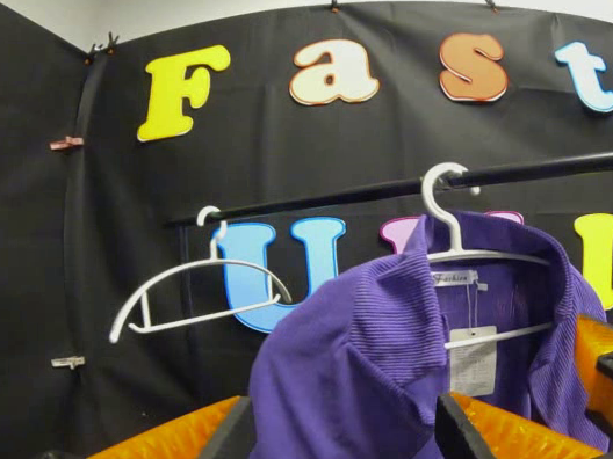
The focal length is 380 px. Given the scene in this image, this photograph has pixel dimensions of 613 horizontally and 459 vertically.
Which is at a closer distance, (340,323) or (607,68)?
(340,323)

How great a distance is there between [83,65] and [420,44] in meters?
1.13

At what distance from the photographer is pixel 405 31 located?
906 mm

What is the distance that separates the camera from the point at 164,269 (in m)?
0.95

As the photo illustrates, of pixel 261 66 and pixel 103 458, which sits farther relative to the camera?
pixel 261 66

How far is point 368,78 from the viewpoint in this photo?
0.92 metres

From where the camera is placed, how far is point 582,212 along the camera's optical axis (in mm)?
720

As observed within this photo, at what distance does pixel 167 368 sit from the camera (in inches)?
37.13

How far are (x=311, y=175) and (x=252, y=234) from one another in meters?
0.22

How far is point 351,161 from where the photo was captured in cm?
90.7

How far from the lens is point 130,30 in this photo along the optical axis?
3.711 feet

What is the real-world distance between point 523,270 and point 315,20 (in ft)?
3.32

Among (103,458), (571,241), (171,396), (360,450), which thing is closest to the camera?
(103,458)

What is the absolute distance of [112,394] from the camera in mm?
948

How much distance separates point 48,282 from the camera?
2.944 feet

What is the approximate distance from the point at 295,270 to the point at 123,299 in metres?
0.52

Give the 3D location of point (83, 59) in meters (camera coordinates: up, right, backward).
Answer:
(0.676, -0.817, -1.017)

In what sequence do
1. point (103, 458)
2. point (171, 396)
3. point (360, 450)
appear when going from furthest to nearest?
point (171, 396) → point (360, 450) → point (103, 458)

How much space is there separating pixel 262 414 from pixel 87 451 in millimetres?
1062

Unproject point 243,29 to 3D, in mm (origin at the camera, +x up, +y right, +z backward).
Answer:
(698, -211, -984)

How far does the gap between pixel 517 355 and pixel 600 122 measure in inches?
33.18

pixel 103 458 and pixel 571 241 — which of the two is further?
pixel 571 241

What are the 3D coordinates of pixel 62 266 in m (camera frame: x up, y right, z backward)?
(-0.126, -0.753, -0.956)
